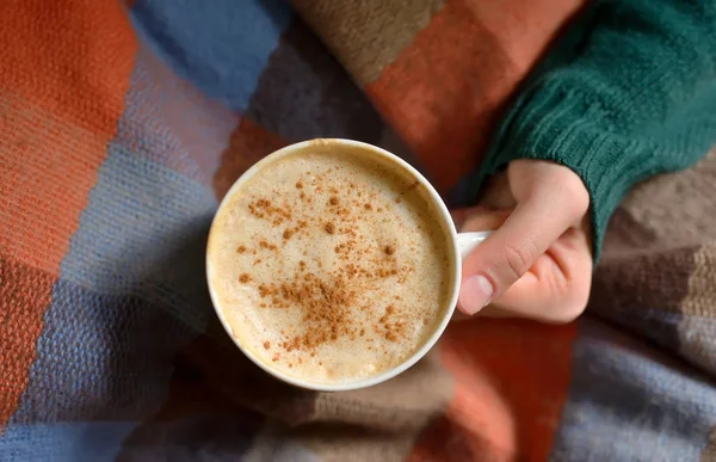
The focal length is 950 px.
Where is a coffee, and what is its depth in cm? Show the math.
Location: (332, 265)
Edge pixels: (210, 236), (449, 291)
Size in the image = √((449 − 210)² + (291 − 236)²) = 245 px
Real size ≈ 9.2 cm
Depth = focal length × real size ÷ size in the image = 950 × 9.2 ÷ 245 = 35.7 cm
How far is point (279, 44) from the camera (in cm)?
43.5
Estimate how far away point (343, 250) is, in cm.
35.9
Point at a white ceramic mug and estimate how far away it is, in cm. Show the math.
Location: (443, 215)
Edge pixels: (295, 385), (407, 162)
Size in the image = √((407 − 295)² + (385 − 162)²) = 250 px
Real size ≈ 9.5 cm
Depth = focal length × real size ÷ size in the image = 950 × 9.5 ÷ 250 = 36.1 cm
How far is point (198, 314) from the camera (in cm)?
40.7
